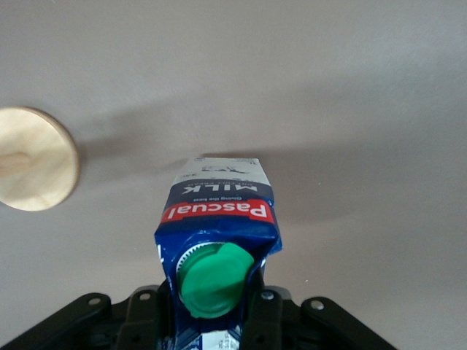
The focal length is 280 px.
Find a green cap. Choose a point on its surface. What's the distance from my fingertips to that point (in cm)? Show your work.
Where the fingertips would meet: pixel (218, 285), depth ≈ 16.4 cm
Green cap: pixel (213, 273), depth ≈ 11.6 cm
Forward = object depth − fingertip depth = 11.6 − 16.4 = -4.8 cm
Right of the fingertips ≈ 0.1 cm
Down from the fingertips ≈ -2.3 cm
Distance = √(forward² + right² + down²) = √((-4.8)² + 0.1² + (-2.3)²) = 5.3 cm
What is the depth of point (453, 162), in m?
0.318
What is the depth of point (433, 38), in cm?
28.8
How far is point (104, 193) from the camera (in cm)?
34.4
